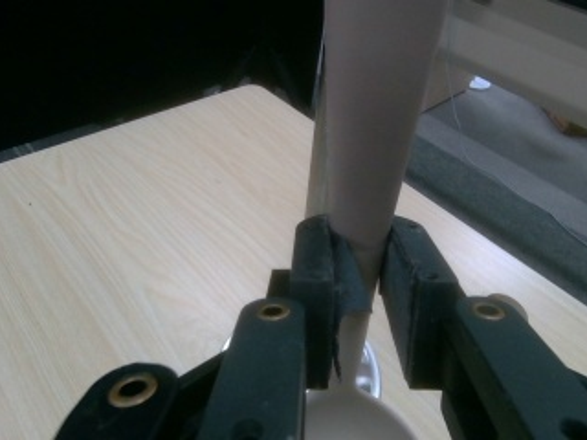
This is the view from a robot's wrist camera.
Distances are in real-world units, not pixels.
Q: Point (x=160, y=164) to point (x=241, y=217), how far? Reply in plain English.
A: A straight line from point (x=160, y=164) to point (x=241, y=217) would be 5.5 inches long.
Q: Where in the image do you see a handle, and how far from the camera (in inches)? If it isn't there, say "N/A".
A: (x=371, y=138), 2.9 inches
